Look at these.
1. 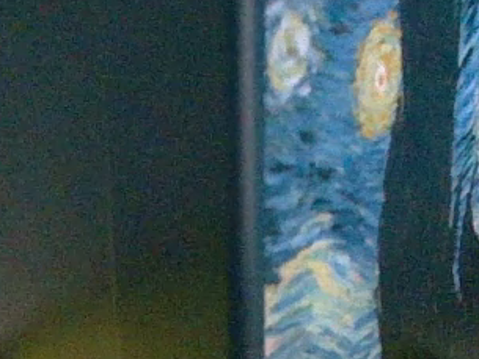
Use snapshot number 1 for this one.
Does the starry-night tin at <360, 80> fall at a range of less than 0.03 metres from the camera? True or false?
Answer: false
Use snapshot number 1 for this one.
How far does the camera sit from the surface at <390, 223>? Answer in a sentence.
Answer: The estimated depth of the surface at <390, 223> from the camera is 0.065 metres.
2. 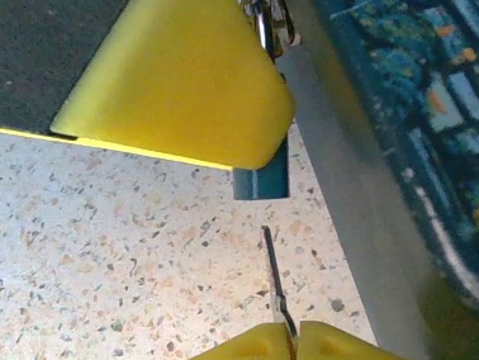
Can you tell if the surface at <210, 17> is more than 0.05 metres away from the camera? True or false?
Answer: true
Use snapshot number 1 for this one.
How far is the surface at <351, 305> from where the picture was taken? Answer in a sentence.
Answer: The surface at <351, 305> appears at a camera distance of 0.062 metres.
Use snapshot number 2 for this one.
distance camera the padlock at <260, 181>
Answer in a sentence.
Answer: The camera's distance to the padlock at <260, 181> comes out to 0.095 metres.
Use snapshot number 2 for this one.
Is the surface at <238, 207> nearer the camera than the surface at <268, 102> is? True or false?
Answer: false
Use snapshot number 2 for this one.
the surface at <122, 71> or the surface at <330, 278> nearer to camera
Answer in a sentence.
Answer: Comparing how far the surface at <122, 71> and the surface at <330, 278> are from the camera, the nearer is the surface at <122, 71>.
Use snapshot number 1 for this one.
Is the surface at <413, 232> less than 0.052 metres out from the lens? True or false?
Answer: false
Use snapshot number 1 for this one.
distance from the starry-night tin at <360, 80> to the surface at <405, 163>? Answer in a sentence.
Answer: The actual distance between the starry-night tin at <360, 80> and the surface at <405, 163> is close to 0.014 metres.
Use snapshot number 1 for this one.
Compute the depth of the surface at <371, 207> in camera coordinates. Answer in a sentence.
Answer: Looking through the camera, the surface at <371, 207> is about 0.062 metres away.
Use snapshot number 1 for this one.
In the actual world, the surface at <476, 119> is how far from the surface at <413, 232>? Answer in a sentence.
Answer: From the surface at <476, 119> to the surface at <413, 232> it is 0.020 metres.
